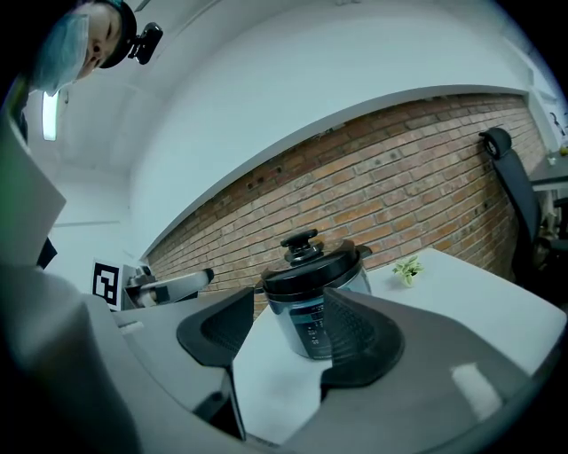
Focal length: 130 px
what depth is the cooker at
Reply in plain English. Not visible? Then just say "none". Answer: I'd estimate 21.4 cm.
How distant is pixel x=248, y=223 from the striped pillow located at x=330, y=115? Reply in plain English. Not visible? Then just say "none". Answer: none
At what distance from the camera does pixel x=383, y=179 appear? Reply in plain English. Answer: About 50.3 cm.
